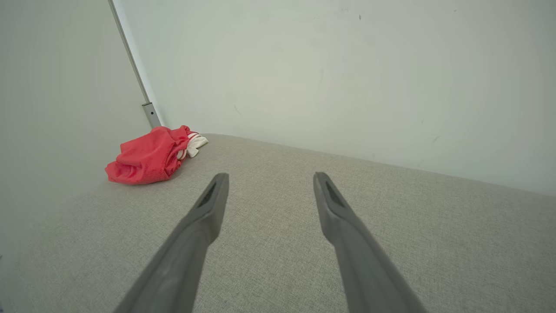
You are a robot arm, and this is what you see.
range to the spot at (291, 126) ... 614 mm
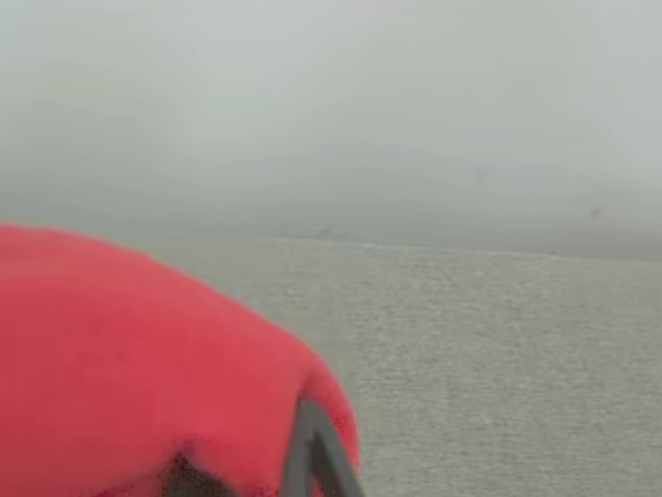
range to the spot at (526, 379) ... 289 mm
